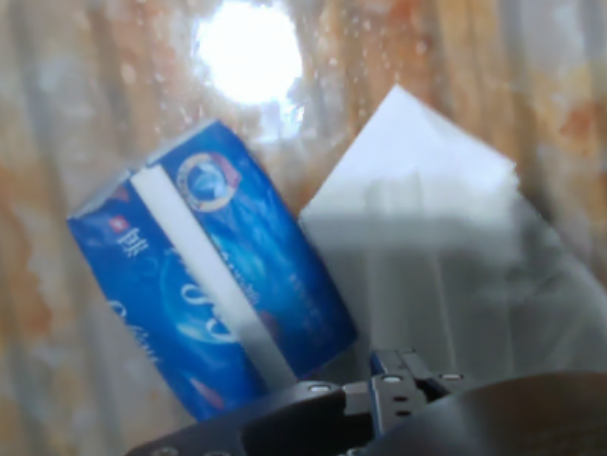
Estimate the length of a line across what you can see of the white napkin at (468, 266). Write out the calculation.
Real size ≈ 13.2 cm
Edges: (355, 353), (536, 215)
Size in the image = √((536 - 355)² + (353 - 215)²) = 228 px
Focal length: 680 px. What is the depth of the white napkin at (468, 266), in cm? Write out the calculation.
Depth = focal length × real size / size in the image = 680 × 13.2 / 228 = 39.4 cm
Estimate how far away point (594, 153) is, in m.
0.40
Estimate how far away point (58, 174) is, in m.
0.39
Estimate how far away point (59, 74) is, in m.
0.39
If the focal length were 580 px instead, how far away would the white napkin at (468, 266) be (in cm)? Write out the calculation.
Depth = focal length × real size / size in the image = 580 × 13.2 / 228 = 33.6 cm
